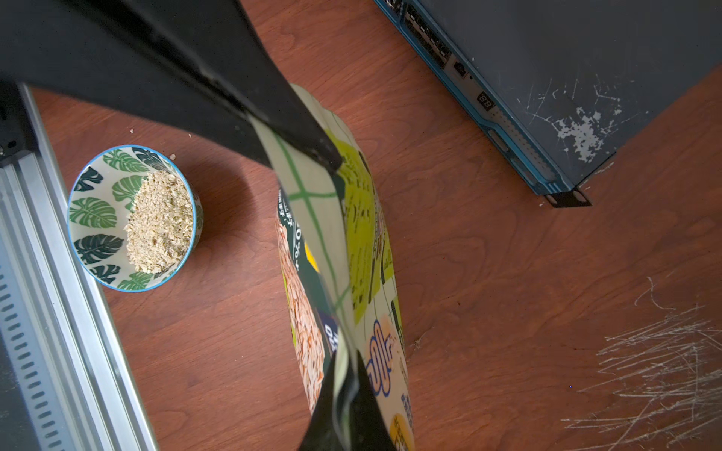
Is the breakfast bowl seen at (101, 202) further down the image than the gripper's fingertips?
No

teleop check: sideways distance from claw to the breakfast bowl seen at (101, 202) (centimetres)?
24.3 cm left

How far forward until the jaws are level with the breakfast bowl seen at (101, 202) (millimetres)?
About 164 mm

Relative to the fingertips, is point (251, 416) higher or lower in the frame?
Lower

